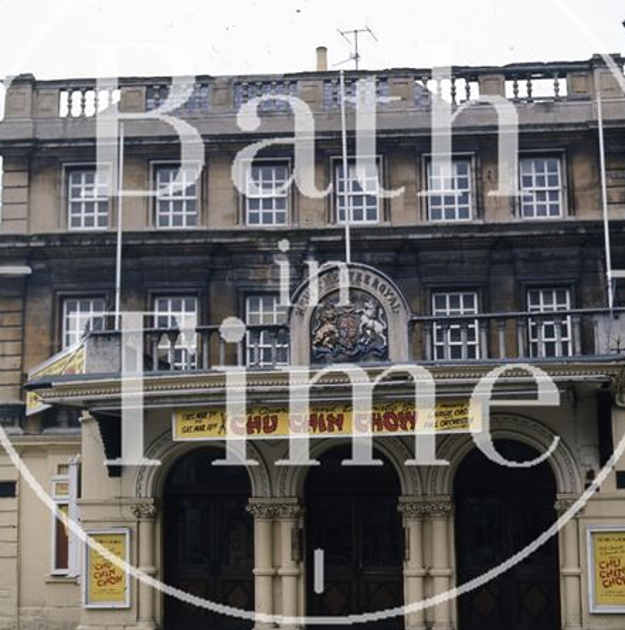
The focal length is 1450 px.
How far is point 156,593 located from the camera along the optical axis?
850 inches

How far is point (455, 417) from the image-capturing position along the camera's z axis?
66.2 feet

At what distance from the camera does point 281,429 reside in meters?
20.7

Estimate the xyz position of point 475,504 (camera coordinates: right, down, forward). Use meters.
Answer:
(2.38, 2.76, 21.24)

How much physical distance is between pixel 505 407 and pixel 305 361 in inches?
115

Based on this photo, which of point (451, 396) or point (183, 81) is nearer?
point (451, 396)

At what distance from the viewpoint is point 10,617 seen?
23875mm

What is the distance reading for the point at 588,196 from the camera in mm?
24679

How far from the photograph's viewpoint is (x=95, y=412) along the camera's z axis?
21332 mm

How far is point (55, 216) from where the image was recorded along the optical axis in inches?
982

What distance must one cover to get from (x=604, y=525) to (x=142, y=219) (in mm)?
9507

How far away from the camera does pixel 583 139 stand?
80.9 ft

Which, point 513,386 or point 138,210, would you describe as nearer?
point 513,386

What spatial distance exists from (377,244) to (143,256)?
13.1 ft

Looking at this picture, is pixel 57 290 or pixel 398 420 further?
pixel 57 290

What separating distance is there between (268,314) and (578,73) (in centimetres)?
670

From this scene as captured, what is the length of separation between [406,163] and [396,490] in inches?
247

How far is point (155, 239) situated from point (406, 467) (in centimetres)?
650

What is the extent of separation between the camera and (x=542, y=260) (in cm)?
2460

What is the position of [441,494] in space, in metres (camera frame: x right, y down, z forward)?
(1.86, 2.58, 20.95)

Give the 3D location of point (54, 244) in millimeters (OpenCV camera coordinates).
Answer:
(-4399, -1197, 24771)
